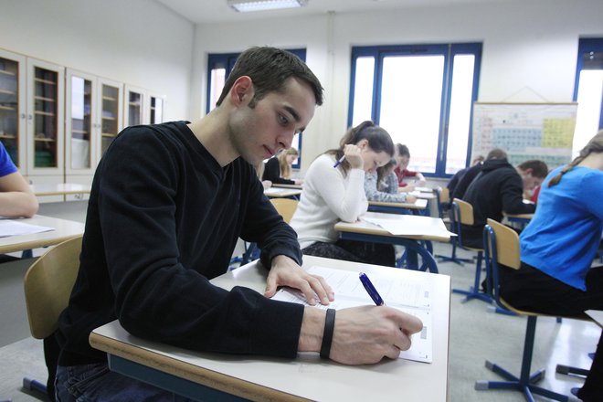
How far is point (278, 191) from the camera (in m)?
4.207
